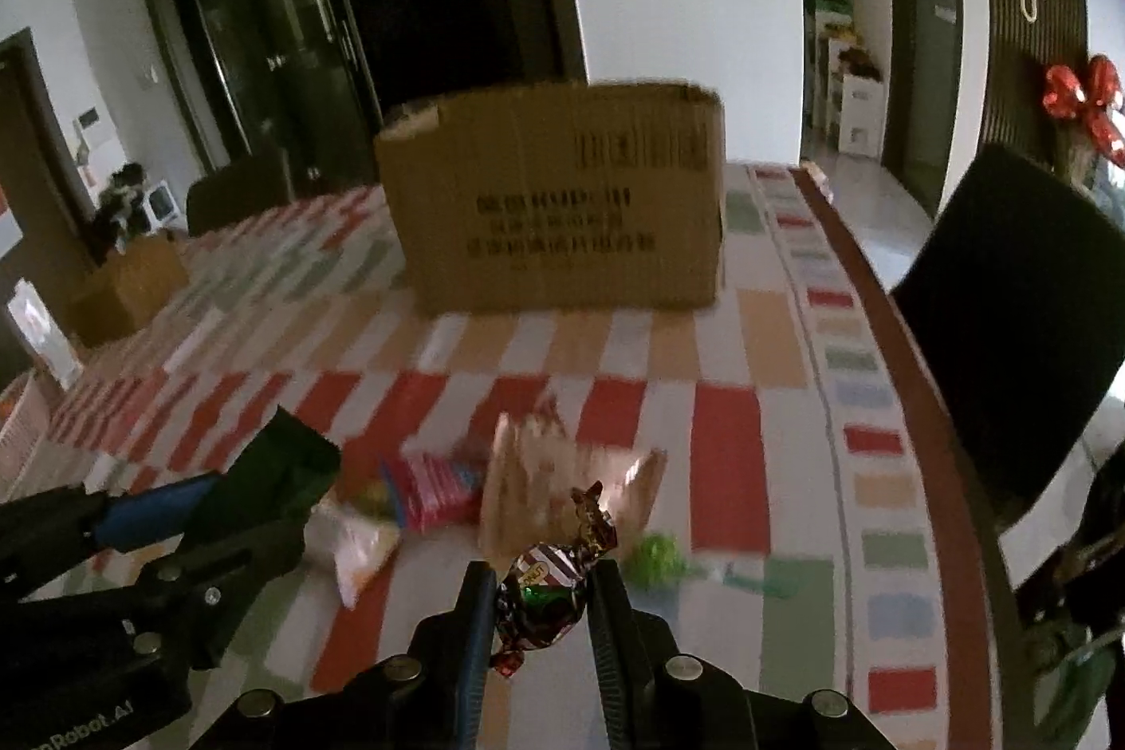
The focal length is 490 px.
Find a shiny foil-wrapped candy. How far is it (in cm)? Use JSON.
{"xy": [540, 600], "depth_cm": 10.7}
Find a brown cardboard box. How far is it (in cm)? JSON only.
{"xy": [544, 193], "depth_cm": 29.2}
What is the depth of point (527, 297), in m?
0.360
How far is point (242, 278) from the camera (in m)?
0.555
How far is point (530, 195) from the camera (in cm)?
29.4
